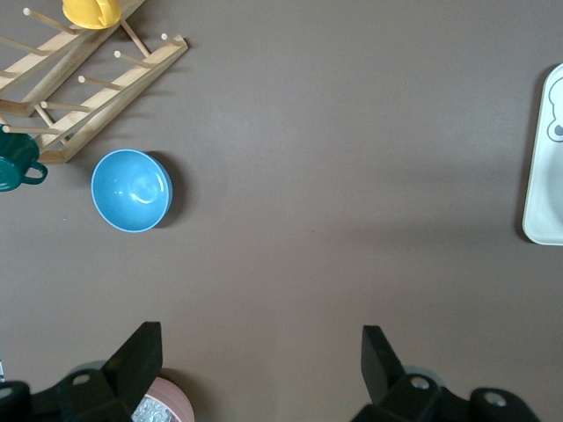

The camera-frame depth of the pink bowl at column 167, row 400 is 58.1 cm.
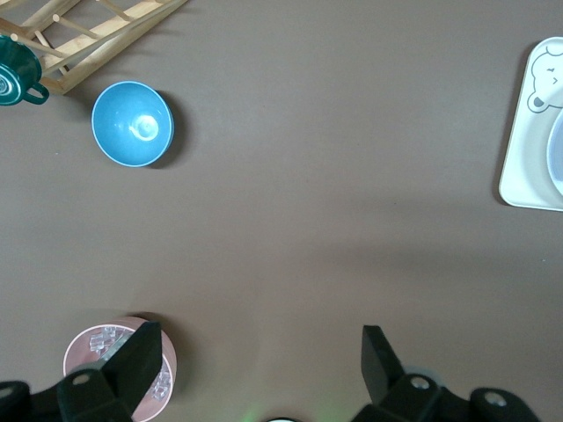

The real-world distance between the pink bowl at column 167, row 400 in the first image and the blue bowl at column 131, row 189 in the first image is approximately 36.8 cm.
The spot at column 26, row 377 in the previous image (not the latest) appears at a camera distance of 70.6 cm.
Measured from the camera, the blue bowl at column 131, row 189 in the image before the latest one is 58.5 cm away.
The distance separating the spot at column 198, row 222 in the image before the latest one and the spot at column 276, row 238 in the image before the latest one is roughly 14.1 cm.
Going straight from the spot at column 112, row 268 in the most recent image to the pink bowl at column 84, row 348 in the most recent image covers 15.2 cm.
